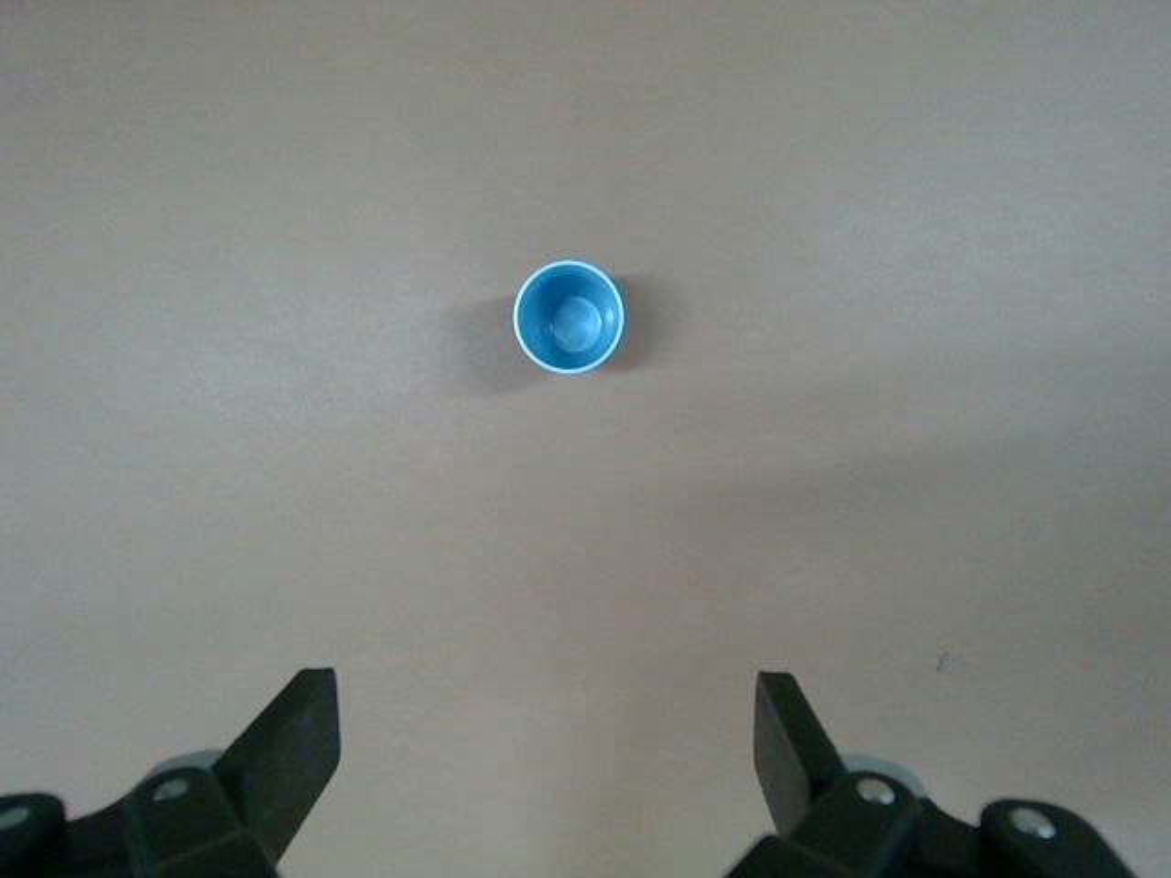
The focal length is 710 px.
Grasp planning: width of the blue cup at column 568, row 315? 83 mm
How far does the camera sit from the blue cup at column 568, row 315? 586 mm
